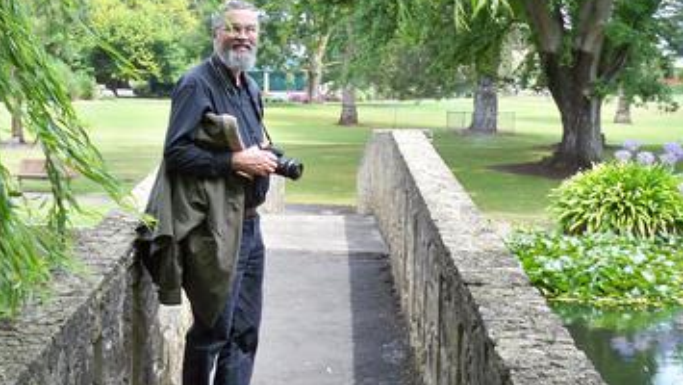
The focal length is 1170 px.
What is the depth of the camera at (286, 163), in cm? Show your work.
Opposite edges: (268, 148), (304, 168)
True span ≈ 15.5 cm
Apparent span = √((304 - 268)² + (168 - 148)²) = 41 px
Distance = focal length × true span / apparent span = 1170 × 15.5 / 41 = 442.3 cm
